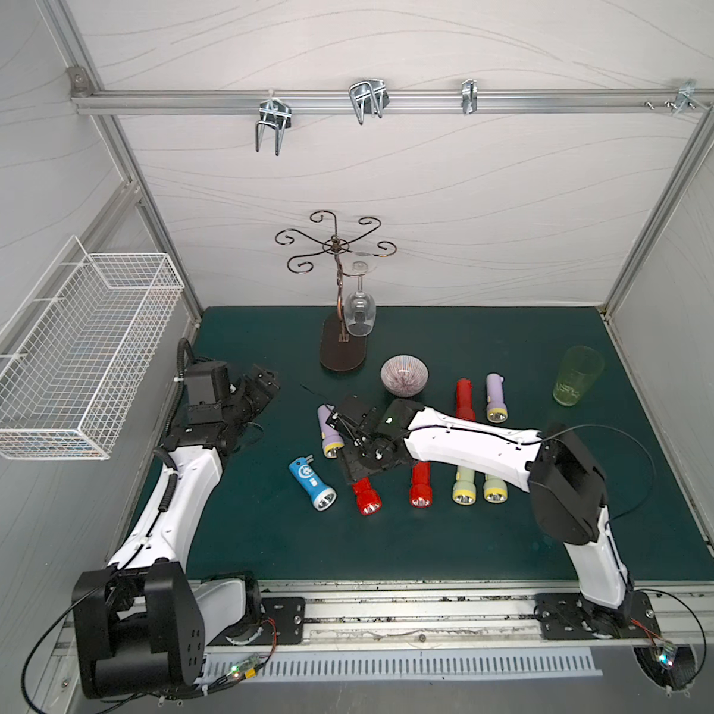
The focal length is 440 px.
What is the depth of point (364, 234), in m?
0.943
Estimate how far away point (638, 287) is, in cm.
117.0
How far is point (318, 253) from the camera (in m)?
0.901
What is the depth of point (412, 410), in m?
0.636
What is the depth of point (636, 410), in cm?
104.6
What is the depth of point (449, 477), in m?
0.907
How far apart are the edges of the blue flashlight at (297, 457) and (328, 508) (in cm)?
12.2
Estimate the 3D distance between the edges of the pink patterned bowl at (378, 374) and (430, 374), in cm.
12.4
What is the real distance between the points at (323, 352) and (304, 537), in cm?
45.0
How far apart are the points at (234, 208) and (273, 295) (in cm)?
27.5
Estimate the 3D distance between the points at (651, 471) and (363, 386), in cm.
70.1
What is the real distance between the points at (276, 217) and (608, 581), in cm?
96.8
